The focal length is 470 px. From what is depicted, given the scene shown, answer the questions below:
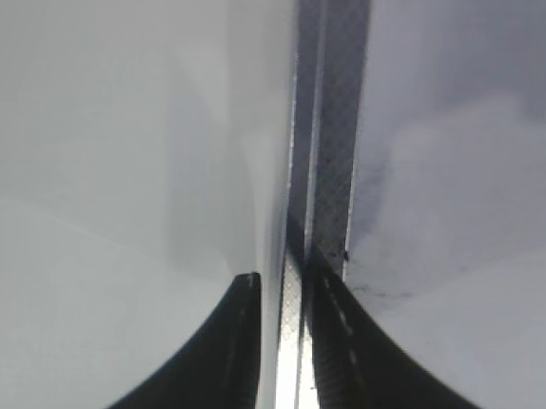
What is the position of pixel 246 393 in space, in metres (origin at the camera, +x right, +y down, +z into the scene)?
(-0.005, 0.035, 0.090)

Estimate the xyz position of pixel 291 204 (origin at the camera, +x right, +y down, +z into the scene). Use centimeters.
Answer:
(0.4, 0.0, 10.9)

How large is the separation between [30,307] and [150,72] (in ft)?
0.228

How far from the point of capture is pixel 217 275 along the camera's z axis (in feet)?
0.396

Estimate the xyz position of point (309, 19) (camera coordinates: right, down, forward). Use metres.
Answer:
(0.008, -0.039, 0.097)

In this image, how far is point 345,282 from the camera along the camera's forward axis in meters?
0.116

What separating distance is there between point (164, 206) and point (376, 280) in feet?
0.181

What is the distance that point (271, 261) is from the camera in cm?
11.7

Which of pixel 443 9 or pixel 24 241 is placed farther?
pixel 24 241

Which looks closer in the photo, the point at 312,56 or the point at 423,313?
the point at 312,56

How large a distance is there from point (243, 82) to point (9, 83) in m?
0.054

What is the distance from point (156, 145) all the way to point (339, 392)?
0.067 metres

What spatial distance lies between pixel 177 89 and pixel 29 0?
36mm

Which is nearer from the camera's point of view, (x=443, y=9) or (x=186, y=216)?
(x=443, y=9)

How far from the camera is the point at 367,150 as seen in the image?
10.5cm

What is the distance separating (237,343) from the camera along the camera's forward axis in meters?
0.085

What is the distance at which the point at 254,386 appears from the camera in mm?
105

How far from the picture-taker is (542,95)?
0.339 feet

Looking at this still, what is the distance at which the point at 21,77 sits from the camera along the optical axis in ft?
0.351

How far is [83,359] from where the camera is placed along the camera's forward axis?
0.129 metres
